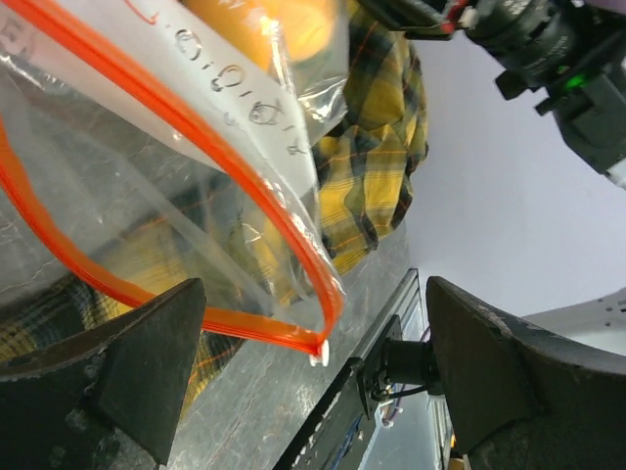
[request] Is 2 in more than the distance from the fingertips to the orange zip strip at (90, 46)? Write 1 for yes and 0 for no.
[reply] 0
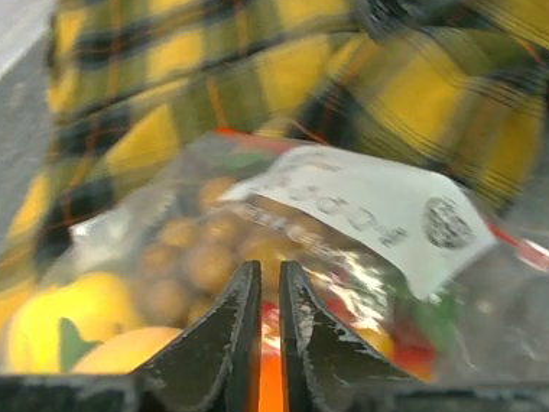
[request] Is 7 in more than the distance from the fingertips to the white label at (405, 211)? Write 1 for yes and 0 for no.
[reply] 1
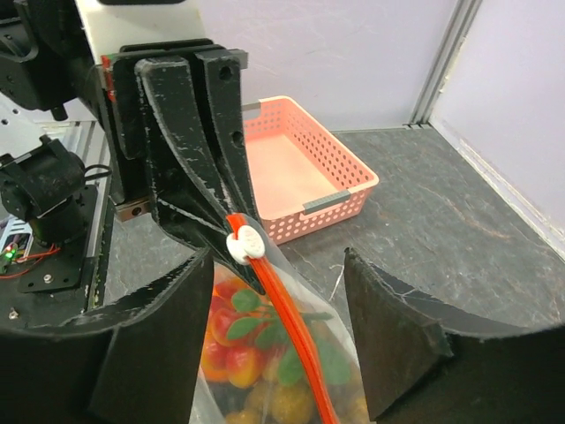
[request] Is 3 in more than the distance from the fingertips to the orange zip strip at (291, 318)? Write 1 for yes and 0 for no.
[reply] 1
